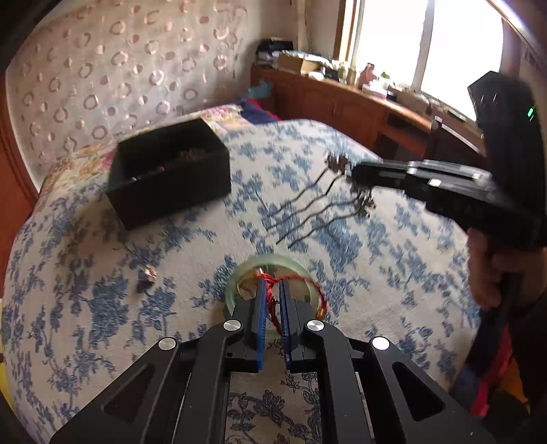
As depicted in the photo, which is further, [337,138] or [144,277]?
[337,138]

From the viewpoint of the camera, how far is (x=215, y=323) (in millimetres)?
142

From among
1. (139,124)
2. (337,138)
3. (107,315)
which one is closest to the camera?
(107,315)

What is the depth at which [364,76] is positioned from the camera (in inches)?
42.94

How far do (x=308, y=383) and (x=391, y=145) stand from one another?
1.566 meters

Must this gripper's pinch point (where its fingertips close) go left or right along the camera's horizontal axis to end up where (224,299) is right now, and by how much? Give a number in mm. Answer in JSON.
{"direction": "left", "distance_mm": 37}

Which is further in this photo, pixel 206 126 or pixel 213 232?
pixel 206 126

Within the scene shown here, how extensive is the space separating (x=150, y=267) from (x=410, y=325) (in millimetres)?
238

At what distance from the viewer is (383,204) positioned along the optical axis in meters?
0.250

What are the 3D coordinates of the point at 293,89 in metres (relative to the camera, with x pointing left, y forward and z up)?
(-0.167, 1.456, 1.195)

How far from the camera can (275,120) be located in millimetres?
1101

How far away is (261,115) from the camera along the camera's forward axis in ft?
3.741

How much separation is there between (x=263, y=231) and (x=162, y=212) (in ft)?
0.354

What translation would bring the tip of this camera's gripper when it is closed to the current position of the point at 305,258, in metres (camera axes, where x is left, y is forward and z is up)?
(-0.029, 0.056, 0.012)

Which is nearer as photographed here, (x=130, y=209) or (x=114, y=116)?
(x=130, y=209)

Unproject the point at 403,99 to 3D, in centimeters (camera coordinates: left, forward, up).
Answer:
(-93.5, 106.5, 95.4)

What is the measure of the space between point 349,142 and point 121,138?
1.304m

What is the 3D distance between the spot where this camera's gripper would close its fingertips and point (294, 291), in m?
0.036

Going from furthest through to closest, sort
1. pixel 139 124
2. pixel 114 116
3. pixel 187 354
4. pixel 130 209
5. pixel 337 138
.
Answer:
pixel 139 124 > pixel 114 116 > pixel 337 138 > pixel 130 209 > pixel 187 354

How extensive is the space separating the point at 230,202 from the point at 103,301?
0.169 meters

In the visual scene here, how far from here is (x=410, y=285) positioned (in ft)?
0.567

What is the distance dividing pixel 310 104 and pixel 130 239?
64.54 inches

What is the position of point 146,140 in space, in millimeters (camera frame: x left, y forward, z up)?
(174, 230, 127)

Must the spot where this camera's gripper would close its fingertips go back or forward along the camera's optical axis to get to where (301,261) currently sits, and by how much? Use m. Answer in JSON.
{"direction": "forward", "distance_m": 0.054}

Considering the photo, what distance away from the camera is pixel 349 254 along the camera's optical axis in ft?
0.633

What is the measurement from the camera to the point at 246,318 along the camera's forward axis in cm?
8.8

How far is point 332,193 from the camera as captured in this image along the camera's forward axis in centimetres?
25.0
